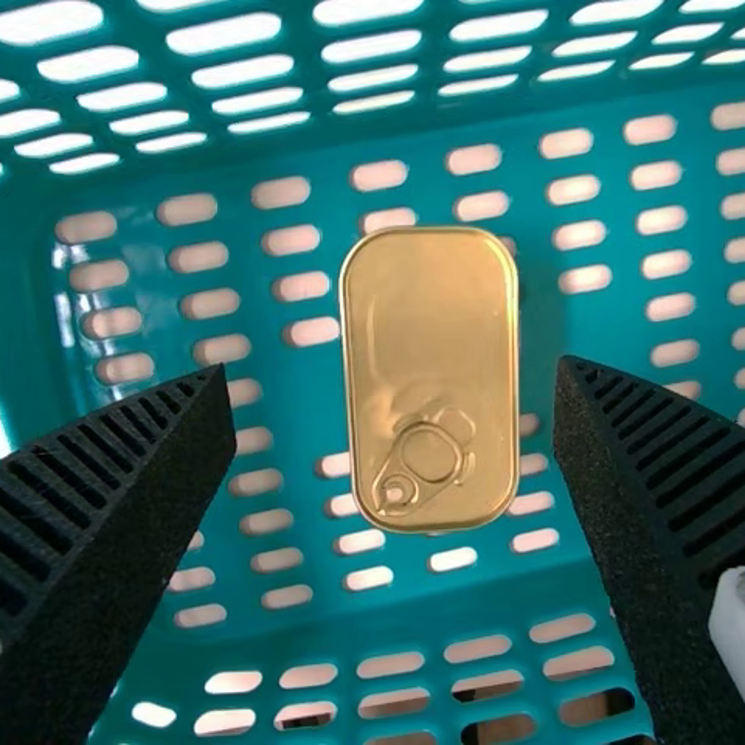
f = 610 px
Q1. I'd like the real length of the can, please.
A1. 10.2 centimeters

Q2. Which is nearer to the camera, would you say: the basket or the can?
A2. the can

Q3. Width of the can please.
A3. 5.7 centimeters

